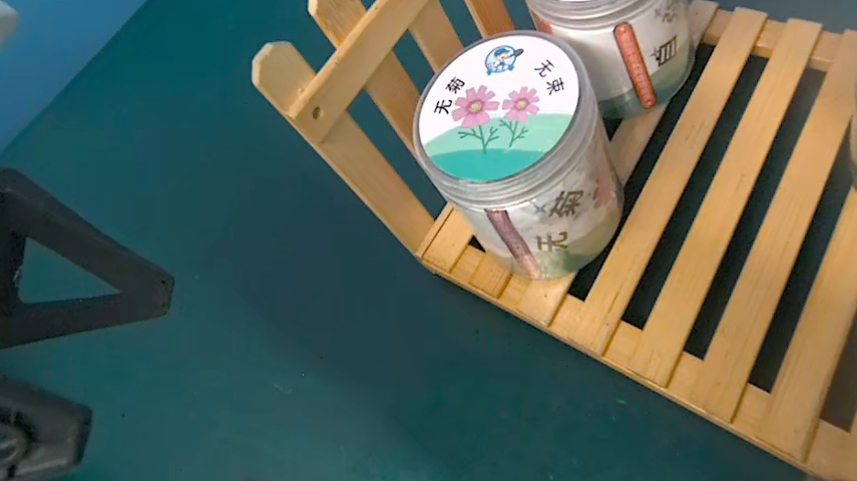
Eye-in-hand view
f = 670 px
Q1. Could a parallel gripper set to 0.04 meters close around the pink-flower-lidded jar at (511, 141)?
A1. no

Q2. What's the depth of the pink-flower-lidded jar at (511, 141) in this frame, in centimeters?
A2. approx. 29 centimeters

